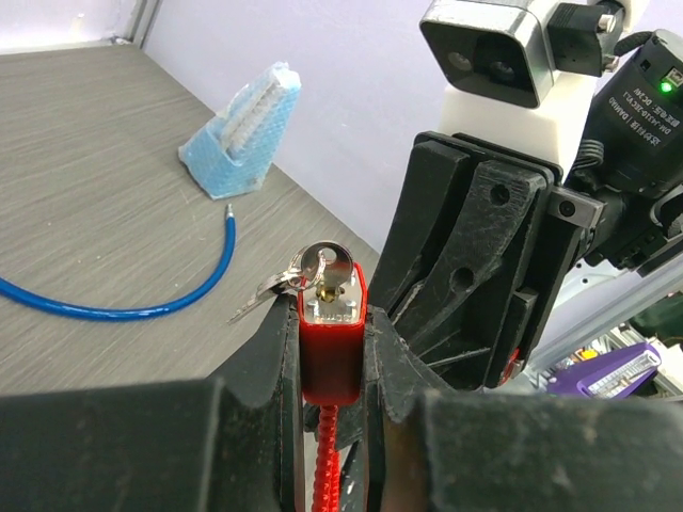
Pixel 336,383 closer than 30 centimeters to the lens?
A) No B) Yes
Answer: B
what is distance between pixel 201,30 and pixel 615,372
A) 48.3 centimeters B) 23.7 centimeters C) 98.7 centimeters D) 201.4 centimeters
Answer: C
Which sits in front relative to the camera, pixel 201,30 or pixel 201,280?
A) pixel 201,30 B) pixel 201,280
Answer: B
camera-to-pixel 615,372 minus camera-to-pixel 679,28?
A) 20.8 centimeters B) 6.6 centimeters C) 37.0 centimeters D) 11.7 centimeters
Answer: A
